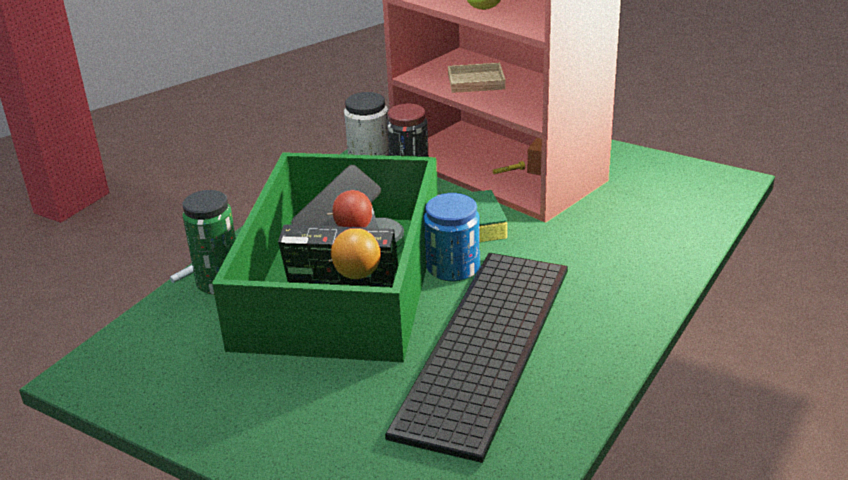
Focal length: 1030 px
### Which is further off, the jar @ (366, 124) or the keyboard @ (479, 359)?
the jar

### Which is further off, the tray @ (476, 77) or the spot at pixel (815, 304)?
the spot at pixel (815, 304)

### Which is further off, the spot at pixel (245, 264) or the spot at pixel (531, 99)?
the spot at pixel (531, 99)

### Which is further off, the spot at pixel (450, 278) or the spot at pixel (58, 324)?
the spot at pixel (58, 324)

### Which is further off, the spot at pixel (379, 139) or the spot at pixel (327, 328)?
the spot at pixel (379, 139)

### Compute the norm of the vector from the keyboard @ (479, 359) to the tray @ (476, 77). In m, please.
about 0.62 m

### Work out how far the spot at pixel (450, 278) is from the jar @ (366, 124). In m, please.
about 0.37 m

